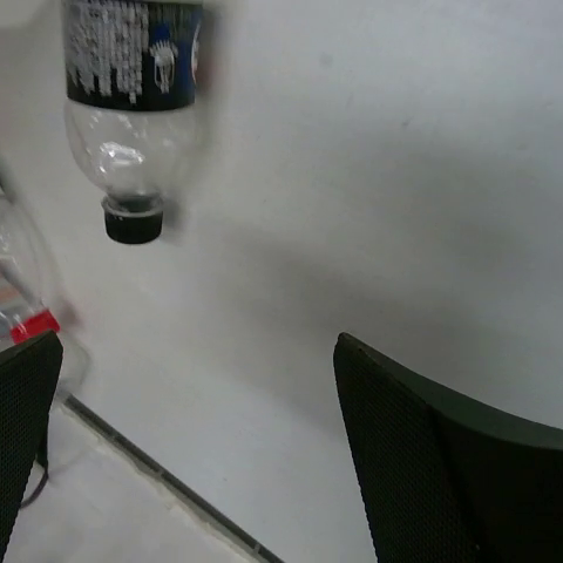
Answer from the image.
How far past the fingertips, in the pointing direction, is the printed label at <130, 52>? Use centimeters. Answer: About 9.5 cm, forward only.
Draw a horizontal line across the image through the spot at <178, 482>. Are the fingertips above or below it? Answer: The fingertips appear above the spot at <178, 482> in the image.
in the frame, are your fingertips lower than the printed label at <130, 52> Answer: Yes.
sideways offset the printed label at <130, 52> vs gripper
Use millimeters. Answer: Maybe 26 mm to the left.
